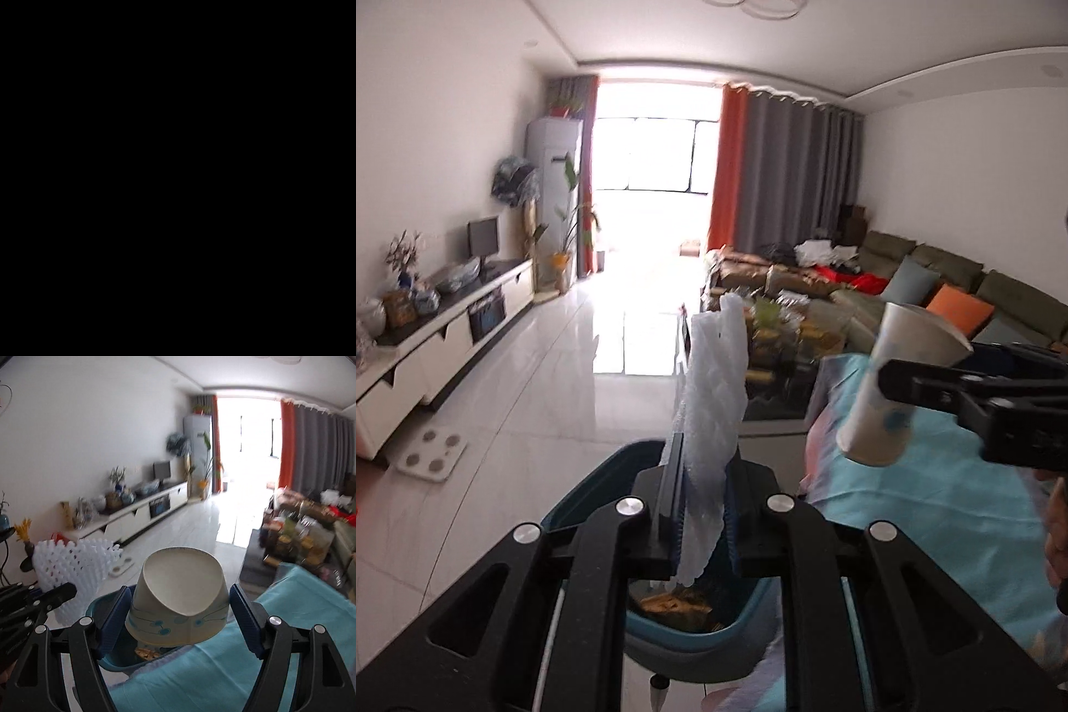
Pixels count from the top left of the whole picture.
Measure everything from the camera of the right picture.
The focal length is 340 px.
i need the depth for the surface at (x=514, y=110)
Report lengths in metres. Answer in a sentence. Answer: The surface at (x=514, y=110) sits about 2.00 m away.
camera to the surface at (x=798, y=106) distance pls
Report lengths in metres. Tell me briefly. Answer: 2.91 m.
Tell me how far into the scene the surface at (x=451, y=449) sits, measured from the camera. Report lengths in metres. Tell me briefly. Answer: Maybe 1.05 m.
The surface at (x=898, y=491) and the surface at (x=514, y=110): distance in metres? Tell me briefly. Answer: Straight line: 3.47 m.
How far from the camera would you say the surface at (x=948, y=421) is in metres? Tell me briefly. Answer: Close to 0.34 m.
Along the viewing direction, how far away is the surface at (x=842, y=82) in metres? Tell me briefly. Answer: Approximately 2.33 m.
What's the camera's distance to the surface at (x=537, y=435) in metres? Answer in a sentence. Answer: It's about 1.26 m away.
